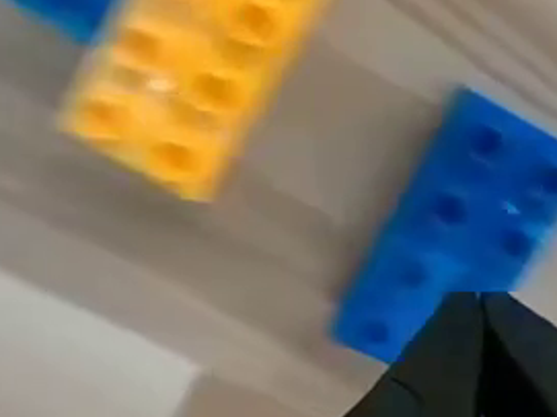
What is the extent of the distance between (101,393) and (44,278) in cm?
3.4

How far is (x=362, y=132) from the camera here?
15.9 centimetres

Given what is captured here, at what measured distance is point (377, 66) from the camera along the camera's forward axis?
15.4 cm

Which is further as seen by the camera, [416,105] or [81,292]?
[81,292]

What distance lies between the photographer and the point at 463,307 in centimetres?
9.5

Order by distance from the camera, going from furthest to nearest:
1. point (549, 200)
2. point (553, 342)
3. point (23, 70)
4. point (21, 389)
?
point (21, 389) > point (23, 70) > point (549, 200) > point (553, 342)

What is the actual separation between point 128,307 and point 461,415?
12.9cm

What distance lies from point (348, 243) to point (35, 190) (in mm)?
75

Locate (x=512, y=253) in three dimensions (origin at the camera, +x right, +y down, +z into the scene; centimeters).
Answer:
(5.2, 1.0, 14.3)

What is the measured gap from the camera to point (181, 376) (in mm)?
184

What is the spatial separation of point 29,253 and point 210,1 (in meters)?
0.082

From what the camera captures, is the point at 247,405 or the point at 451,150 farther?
the point at 247,405

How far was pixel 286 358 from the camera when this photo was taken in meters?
0.179

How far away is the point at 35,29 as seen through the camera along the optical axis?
0.535 ft

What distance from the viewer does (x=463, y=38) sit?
0.149m

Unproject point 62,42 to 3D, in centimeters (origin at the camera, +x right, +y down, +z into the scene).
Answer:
(-4.7, -3.7, 16.3)

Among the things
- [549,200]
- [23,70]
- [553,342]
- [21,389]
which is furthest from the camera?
[21,389]

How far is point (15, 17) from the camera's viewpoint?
163 mm

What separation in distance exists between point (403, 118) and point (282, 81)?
2.9cm

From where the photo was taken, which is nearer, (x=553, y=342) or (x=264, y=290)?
(x=553, y=342)

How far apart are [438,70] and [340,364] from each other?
80 mm

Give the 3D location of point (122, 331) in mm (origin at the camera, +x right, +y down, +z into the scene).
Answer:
(-38, 31, 182)

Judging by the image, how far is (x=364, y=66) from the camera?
0.155 meters
